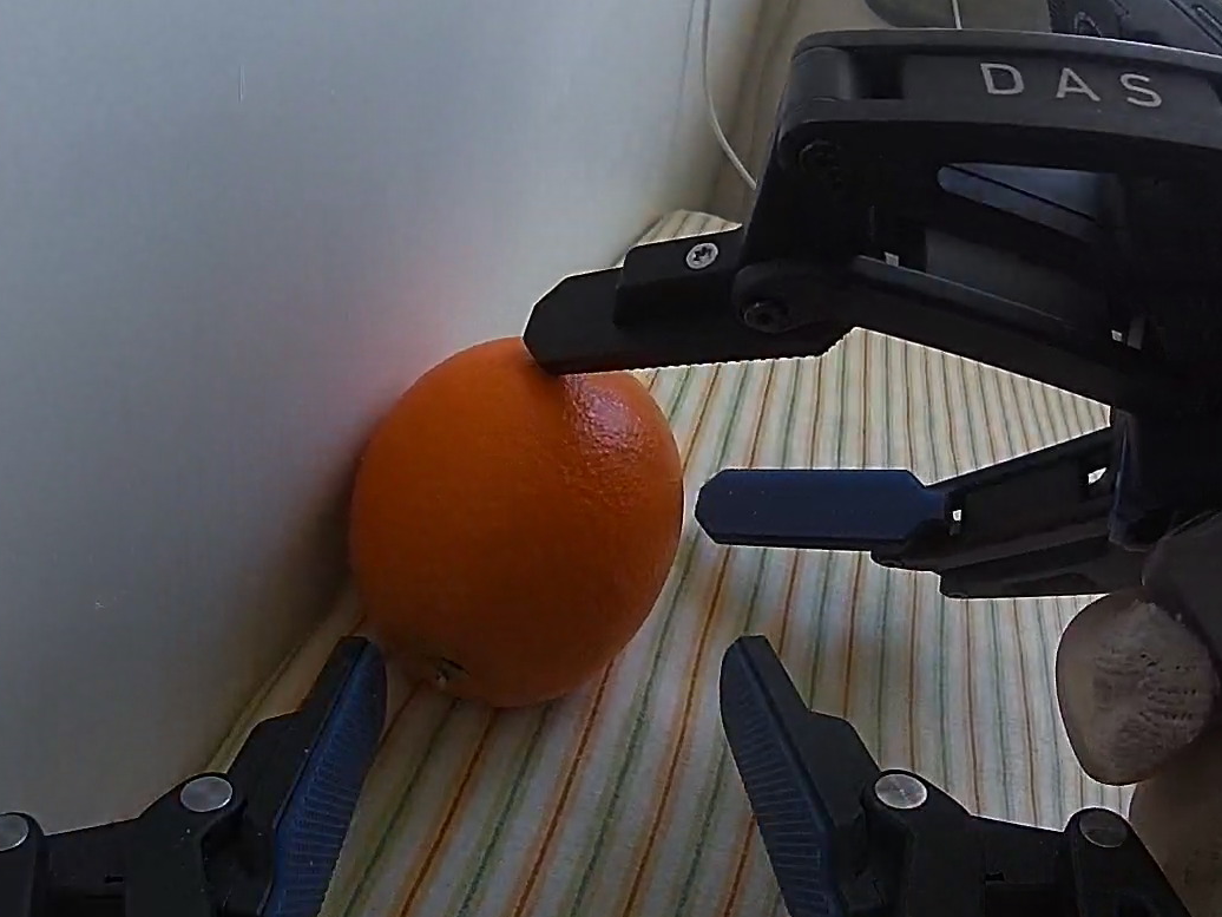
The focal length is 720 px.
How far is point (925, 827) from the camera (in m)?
0.059
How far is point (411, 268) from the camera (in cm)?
12.3
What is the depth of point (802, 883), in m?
0.064
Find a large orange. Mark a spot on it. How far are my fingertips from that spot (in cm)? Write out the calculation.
Where the fingertips would meet: at (551, 649), depth ≈ 13.1 cm
Large orange: at (518, 502), depth ≈ 11.2 cm
Ahead = object depth - fingertip depth = 11.2 - 13.1 = -1.9 cm
Right of the fingertips ≈ -0.5 cm
Down from the fingertips ≈ -2.8 cm
Total distance = √(ahead² + right² + down²) = √((-1.9)² + (-0.5)² + (-2.8)²) = 3.4 cm
